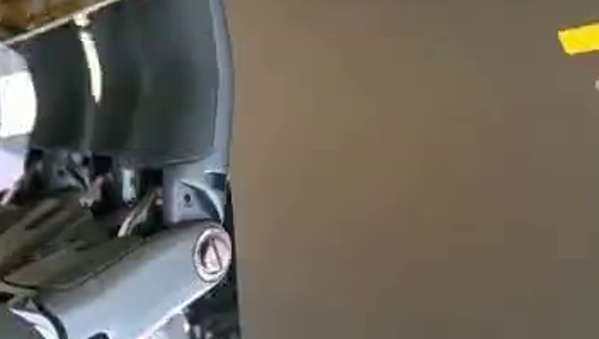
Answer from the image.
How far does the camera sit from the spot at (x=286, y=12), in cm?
The spot at (x=286, y=12) sits about 36.0 centimetres away.
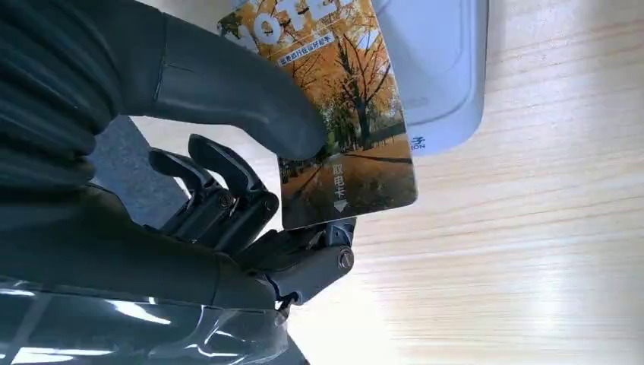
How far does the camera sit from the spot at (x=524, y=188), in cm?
The spot at (x=524, y=188) sits about 16.1 centimetres away.
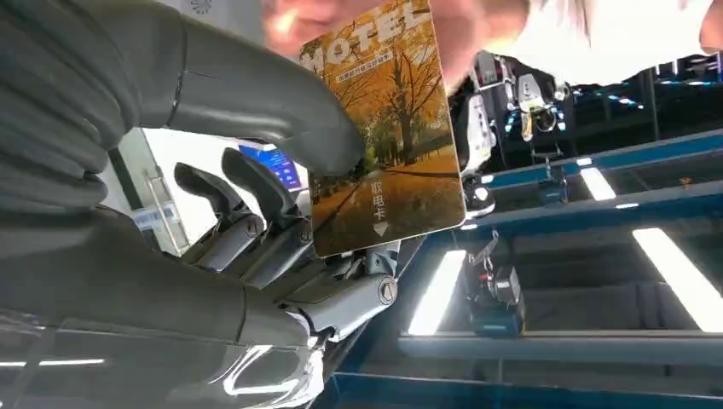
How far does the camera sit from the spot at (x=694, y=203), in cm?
The spot at (x=694, y=203) sits about 307.1 centimetres away.
